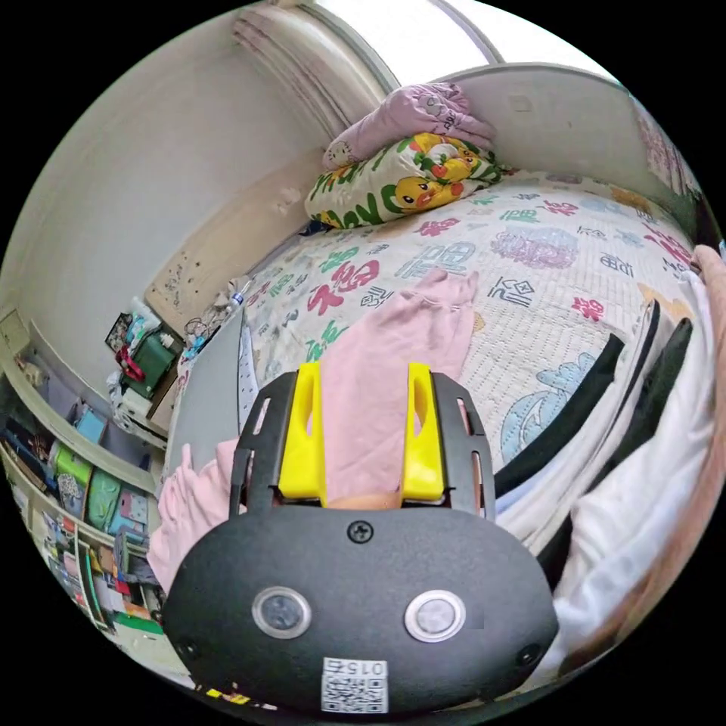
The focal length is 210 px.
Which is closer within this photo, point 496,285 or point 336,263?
point 496,285

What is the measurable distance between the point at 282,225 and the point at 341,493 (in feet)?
6.842

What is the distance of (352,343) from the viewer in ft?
1.334

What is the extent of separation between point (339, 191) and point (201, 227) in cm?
136.5

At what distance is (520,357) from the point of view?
9.84 inches

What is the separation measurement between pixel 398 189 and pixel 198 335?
60.88 inches

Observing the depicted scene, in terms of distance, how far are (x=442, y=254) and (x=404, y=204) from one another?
409 millimetres

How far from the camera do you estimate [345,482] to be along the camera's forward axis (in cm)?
26.4

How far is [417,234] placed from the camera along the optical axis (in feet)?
1.994

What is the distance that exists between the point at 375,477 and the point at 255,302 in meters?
1.108

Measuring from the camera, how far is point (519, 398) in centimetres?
22.5

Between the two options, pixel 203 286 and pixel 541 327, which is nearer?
pixel 541 327

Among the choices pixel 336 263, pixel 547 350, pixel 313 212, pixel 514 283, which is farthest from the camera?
pixel 313 212

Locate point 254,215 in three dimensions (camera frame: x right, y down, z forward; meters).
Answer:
(-0.961, -1.339, 1.460)

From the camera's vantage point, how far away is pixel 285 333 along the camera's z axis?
582 mm

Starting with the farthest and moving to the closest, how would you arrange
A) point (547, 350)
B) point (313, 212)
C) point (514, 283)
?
point (313, 212)
point (514, 283)
point (547, 350)

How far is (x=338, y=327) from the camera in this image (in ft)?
1.562

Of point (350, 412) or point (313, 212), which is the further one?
point (313, 212)

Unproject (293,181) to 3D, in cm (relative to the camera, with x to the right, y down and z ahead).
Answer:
(-64.4, -170.3, 145.5)

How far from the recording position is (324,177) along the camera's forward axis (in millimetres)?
1078

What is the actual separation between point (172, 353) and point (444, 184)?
2.298 metres

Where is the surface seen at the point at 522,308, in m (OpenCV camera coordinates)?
(0.262, -0.096, 0.285)

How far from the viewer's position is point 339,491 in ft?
0.855
